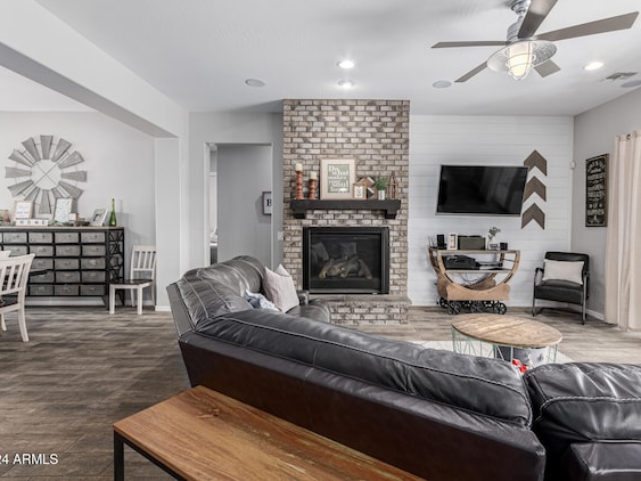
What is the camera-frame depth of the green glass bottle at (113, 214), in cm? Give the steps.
Edges: (113, 198), (113, 226)
Physical size across the view: about 40.5 cm
Apparent size = 226 - 198 = 28 px
Focal length: about 360 px
Distance = focal length * physical size / apparent size = 360 * 40.5 / 28 = 520.7 cm
